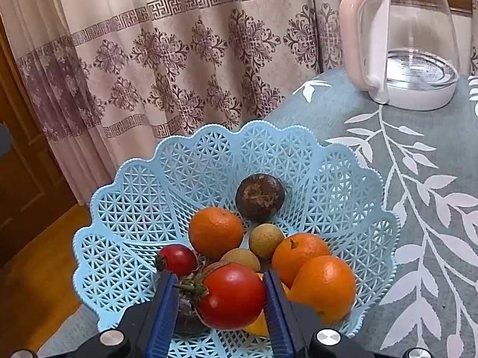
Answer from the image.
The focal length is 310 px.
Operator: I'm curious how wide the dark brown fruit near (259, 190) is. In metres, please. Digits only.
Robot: 0.040
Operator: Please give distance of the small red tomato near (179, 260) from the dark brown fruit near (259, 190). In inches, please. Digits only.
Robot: 3.4
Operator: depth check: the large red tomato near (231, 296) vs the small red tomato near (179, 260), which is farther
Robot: small red tomato
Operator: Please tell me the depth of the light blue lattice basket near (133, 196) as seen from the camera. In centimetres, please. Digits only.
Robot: 25.3
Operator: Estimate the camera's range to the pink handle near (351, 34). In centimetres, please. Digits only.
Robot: 28.9
